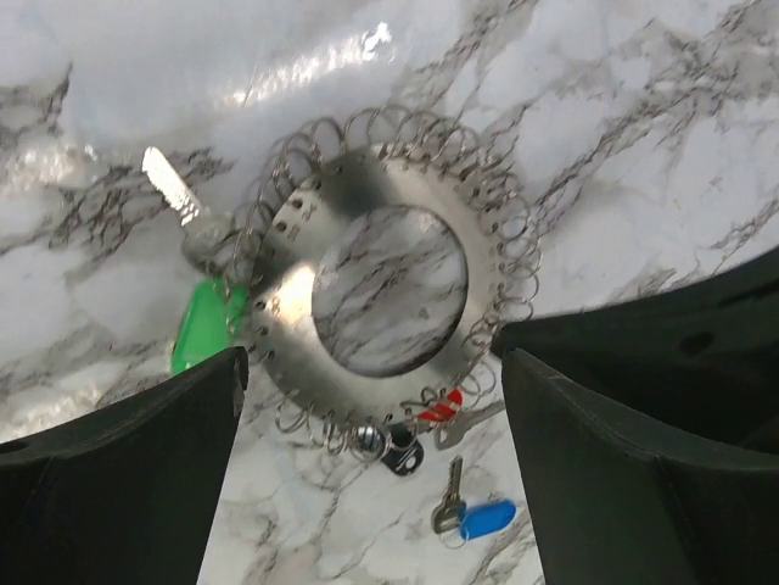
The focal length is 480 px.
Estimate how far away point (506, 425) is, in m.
0.303
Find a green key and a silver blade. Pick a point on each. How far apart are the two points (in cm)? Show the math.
Green key: pixel (203, 332), depth: about 19.6 cm
Silver blade: pixel (155, 165), depth: about 17.4 cm
Gap across the image: about 6.4 cm
Depth gap = 19.6 - 17.4 = 2.2 cm
Distance = sqrt(gap across the image^2 + depth gap^2) = sqrt(6.4^2 + 2.2^2) = 6.8 cm
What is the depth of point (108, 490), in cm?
7.8
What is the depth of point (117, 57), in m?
0.160
